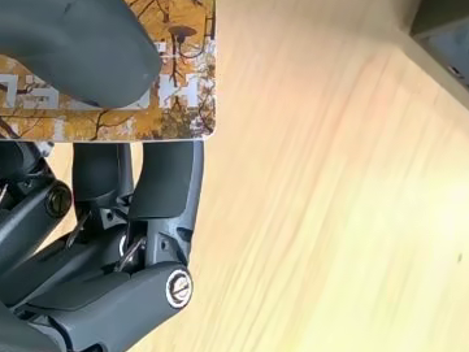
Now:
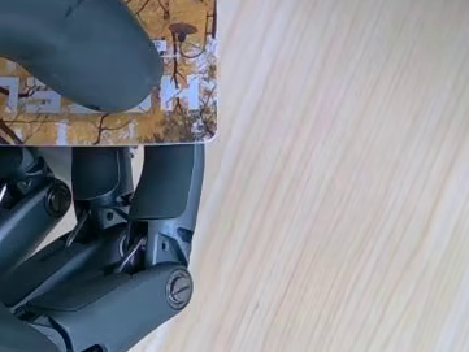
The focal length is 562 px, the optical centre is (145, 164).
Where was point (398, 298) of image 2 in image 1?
[278, 280]
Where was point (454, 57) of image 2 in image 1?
[319, 80]
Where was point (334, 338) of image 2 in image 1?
[225, 315]
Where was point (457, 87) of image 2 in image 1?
[323, 104]
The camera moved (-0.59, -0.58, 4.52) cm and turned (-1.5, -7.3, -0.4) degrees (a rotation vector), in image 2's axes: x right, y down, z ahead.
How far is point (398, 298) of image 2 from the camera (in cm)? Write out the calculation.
In image 1: (278, 280)
Lens distortion: small
Without the rotation = (278, 280) rotated by (1.5, 7.3, 0.4) degrees = (355, 270)
Disparity in x = 355 - 398 = -43 px
Pixels from centre = 355 - 145 = 210 px
Depth = (focal length * move right - pixels from centre * move ahead) / disparity = (562 * (-0.59) - 210 * 4.52) / (-43) = (-331.58 - 949.2) / (-43) = -1280.78 / (-43) = 29.8 cm
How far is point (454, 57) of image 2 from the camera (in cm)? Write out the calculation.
In image 1: (319, 80)
Lens distortion: small
Without the rotation = (319, 80) rotated by (1.5, 7.3, 0.4) degrees = (403, 62)
Disparity in x = 403 - 454 = -51 px
Pixels from centre = 403 - 145 = 258 px
Depth = (focal length * move right - pixels from centre * move ahead) / disparity = (562 * (-0.59) - 258 * 4.52) / (-51) = (-331.58 - 1166.16) / (-51) = -1497.74 / (-51) = 29.4 cm
